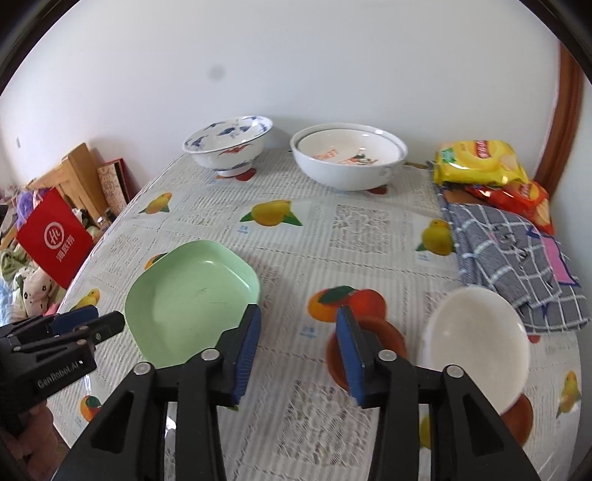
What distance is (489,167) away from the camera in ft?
0.90

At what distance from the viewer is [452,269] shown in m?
0.25

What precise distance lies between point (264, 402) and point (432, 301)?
0.20 m

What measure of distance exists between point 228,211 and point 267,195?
69 millimetres

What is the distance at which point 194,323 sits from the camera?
216mm

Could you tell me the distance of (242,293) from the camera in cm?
23.7

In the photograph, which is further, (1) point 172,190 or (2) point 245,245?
(1) point 172,190

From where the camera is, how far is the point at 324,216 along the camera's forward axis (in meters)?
0.33

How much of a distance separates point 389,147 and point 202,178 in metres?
0.37

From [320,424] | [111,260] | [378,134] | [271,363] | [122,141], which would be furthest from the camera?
[122,141]

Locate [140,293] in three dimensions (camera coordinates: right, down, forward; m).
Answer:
(-0.182, 0.059, 0.222)

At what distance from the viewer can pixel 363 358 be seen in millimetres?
71

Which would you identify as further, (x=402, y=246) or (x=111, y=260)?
(x=111, y=260)

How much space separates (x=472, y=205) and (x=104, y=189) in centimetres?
107.0

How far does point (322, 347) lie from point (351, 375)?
0.14 metres

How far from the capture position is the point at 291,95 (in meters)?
0.42

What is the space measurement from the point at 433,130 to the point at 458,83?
0.13m

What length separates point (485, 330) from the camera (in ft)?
0.57

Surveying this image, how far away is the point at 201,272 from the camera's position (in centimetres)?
25.9

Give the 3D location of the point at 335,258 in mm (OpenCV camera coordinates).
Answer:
(48, 22, 278)

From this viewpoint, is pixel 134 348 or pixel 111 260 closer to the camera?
pixel 134 348

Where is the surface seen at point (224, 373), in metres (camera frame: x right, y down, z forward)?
(-0.025, 0.045, 0.067)

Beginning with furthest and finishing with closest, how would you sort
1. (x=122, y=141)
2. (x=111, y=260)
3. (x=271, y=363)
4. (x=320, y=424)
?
(x=122, y=141), (x=111, y=260), (x=271, y=363), (x=320, y=424)
